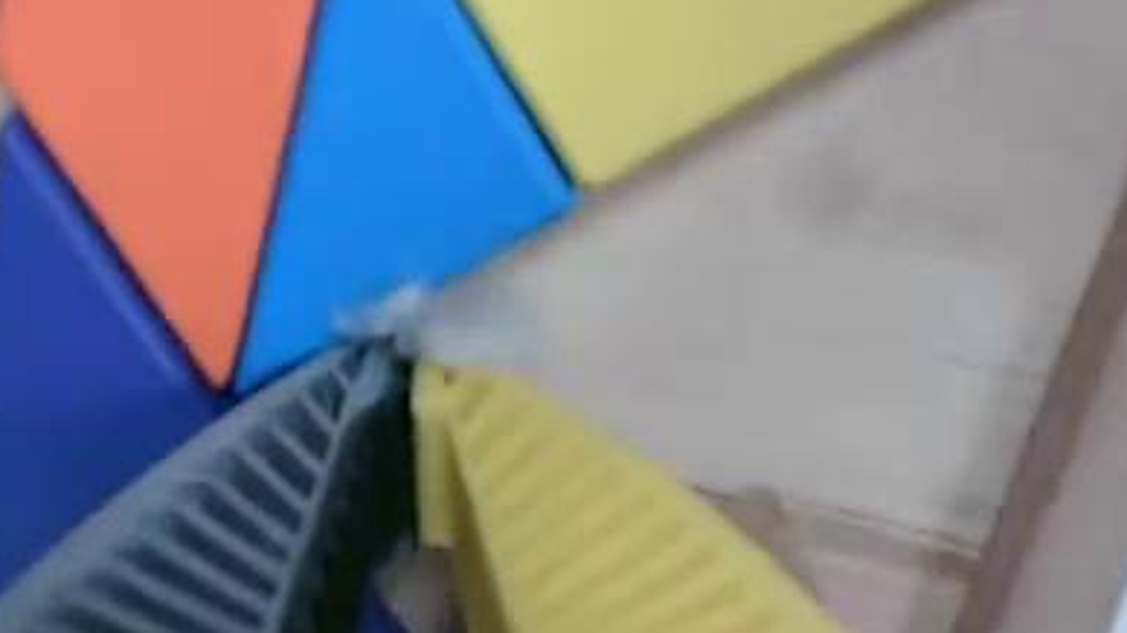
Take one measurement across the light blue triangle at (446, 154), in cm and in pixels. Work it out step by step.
Real span ≈ 2.3 cm
Edges: (296, 120), (568, 182)
Span in the image = sqrt((568 - 296)^2 + (182 - 120)^2) = 279 px
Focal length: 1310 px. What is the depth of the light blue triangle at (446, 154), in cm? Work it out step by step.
Depth = focal length * real span / span in the image = 1310 * 2.3 / 279 = 10.8 cm
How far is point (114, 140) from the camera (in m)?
0.109
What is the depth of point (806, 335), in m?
0.120
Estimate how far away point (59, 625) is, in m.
0.088
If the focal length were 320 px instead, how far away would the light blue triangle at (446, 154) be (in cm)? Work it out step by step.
Depth = focal length * real span / span in the image = 320 * 2.3 / 279 = 2.6 cm
